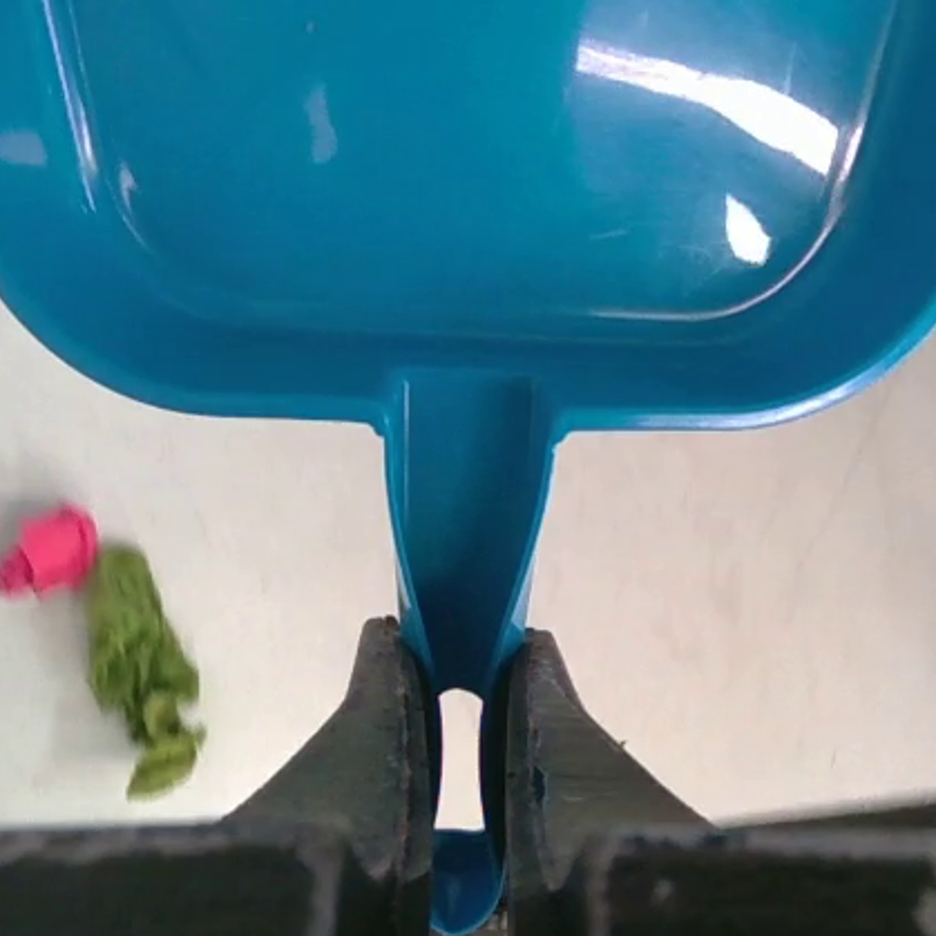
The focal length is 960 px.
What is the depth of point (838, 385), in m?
0.114
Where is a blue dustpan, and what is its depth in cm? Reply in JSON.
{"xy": [479, 224], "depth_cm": 12.7}
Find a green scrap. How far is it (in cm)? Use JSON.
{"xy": [144, 680], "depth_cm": 35.6}
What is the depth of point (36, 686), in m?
0.355
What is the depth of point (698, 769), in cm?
46.3
